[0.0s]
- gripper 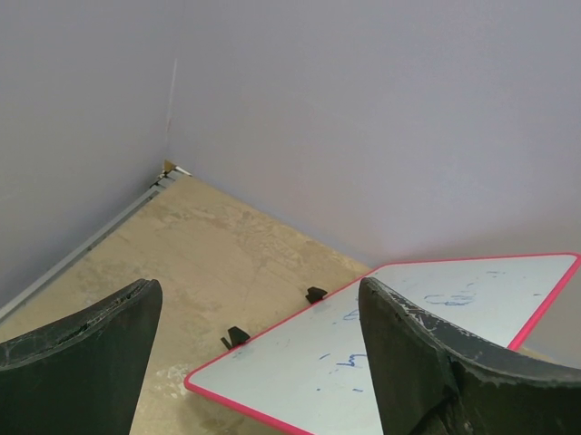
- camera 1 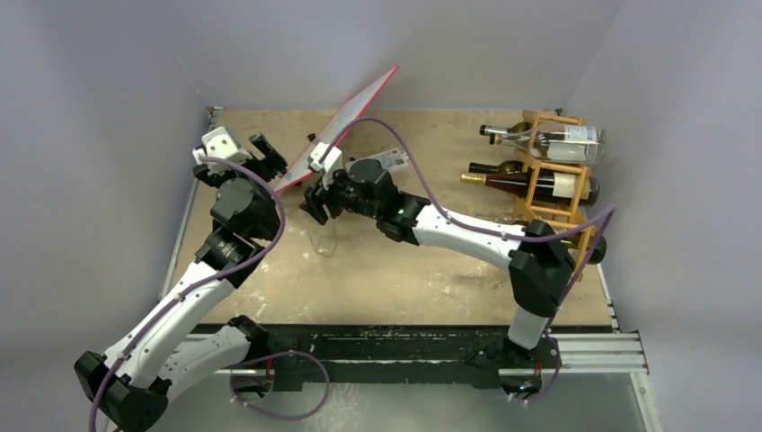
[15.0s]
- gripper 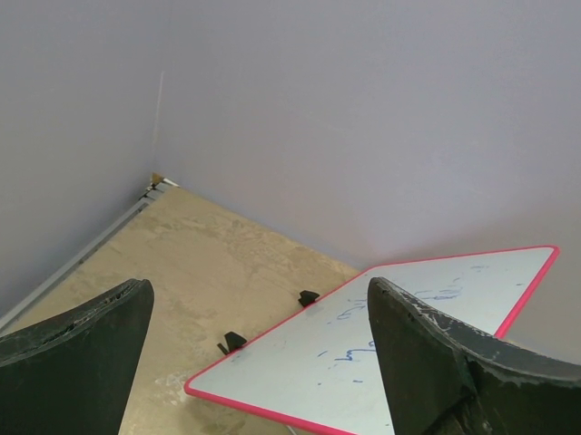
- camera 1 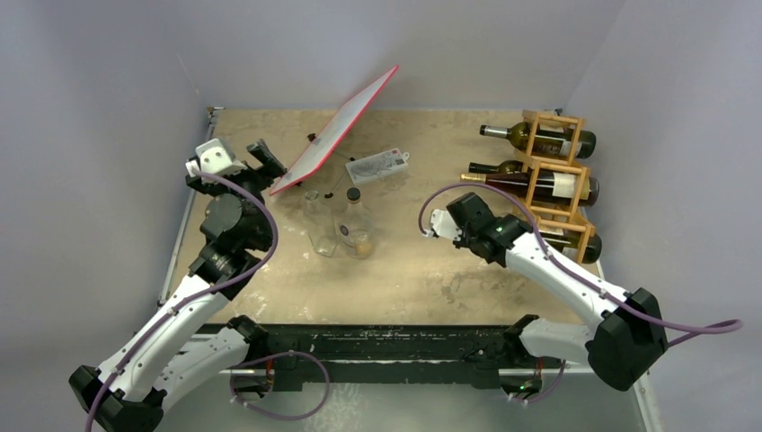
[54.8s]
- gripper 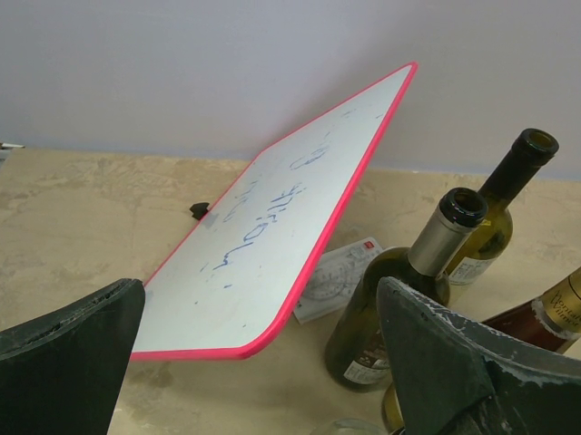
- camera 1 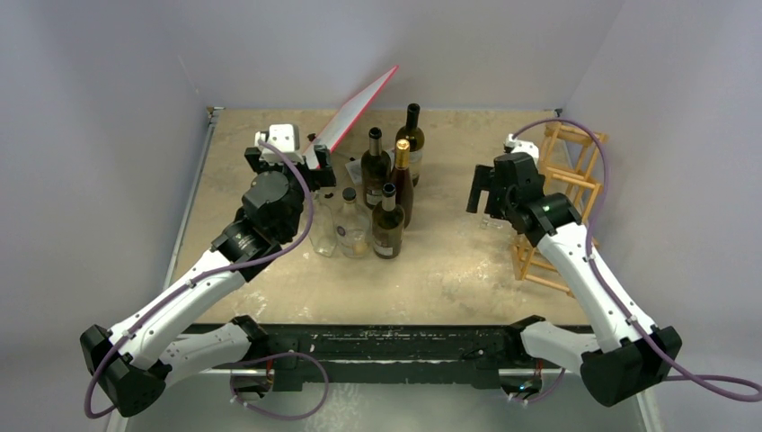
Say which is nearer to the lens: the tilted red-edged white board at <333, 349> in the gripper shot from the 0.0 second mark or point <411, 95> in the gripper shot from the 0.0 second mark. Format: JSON {"value": "tilted red-edged white board at <333, 349> in the gripper shot from the 0.0 second mark"}
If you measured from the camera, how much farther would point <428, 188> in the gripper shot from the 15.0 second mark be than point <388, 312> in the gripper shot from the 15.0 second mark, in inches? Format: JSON {"value_in": 19.2}
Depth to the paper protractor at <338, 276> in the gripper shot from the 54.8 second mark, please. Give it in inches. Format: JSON {"value_in": 21.4}
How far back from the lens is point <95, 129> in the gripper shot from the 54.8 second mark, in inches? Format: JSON {"value_in": 24.4}
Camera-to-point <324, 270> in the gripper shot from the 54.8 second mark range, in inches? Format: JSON {"value_in": 21.5}
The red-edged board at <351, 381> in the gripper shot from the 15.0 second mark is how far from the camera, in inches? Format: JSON {"value_in": 12.9}
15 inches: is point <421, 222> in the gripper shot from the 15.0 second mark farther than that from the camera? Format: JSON {"value": true}
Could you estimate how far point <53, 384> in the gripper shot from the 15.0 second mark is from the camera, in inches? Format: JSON {"value_in": 3.2}
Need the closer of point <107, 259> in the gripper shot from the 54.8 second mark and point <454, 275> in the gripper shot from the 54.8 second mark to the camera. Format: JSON {"value": "point <454, 275> in the gripper shot from the 54.8 second mark"}
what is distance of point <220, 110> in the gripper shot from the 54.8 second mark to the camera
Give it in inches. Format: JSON {"value_in": 23.7}
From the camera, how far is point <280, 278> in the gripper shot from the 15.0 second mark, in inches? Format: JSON {"value_in": 25.8}
